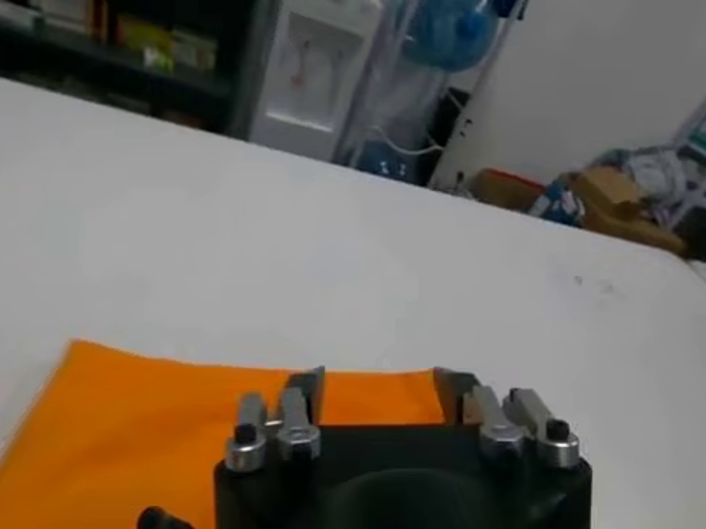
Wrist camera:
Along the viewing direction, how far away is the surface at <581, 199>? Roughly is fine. 212 centimeters
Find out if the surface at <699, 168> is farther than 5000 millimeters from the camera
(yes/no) no
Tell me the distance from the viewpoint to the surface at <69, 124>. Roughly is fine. 48 centimeters
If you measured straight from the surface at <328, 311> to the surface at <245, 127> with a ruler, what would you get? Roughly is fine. 137 centimeters
